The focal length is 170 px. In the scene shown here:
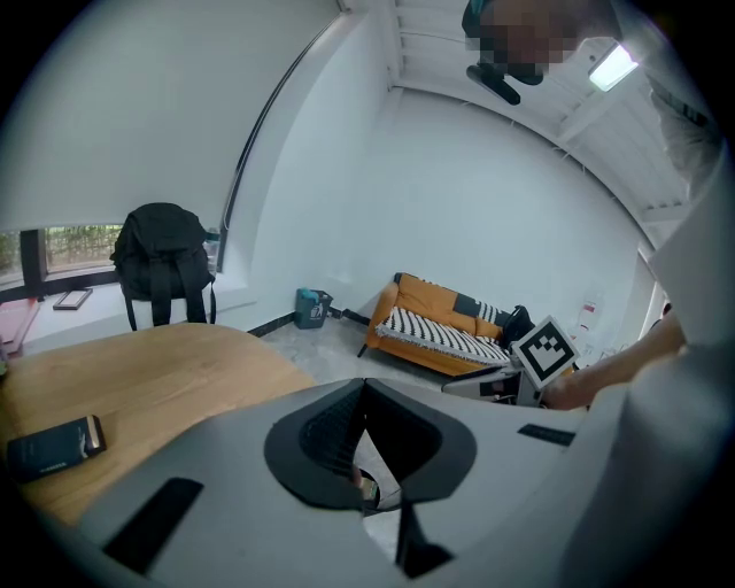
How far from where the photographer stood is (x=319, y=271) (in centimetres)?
153.4

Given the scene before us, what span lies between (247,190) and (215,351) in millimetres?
835

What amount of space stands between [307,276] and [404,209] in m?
1.073

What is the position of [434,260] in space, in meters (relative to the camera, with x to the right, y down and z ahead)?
(0.678, -0.319, 1.534)

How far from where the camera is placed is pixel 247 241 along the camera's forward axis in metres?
0.760

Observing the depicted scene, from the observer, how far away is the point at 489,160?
48.58 inches

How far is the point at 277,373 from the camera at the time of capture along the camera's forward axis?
30.2 cm

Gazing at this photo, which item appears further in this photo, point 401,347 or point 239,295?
point 401,347

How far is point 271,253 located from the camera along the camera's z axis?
88.6 cm

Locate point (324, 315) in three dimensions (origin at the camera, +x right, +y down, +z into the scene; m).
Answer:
(-0.307, 0.172, 1.404)

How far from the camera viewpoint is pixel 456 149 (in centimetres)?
129.3

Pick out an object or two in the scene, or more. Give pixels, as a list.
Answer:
- ceiling light (611,68)

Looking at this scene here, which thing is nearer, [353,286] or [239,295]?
[239,295]

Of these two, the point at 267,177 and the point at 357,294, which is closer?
the point at 267,177

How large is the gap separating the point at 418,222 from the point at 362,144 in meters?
0.898

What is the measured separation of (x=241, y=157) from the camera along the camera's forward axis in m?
0.660

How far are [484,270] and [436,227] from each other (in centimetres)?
60.7

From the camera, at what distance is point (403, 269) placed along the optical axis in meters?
1.610
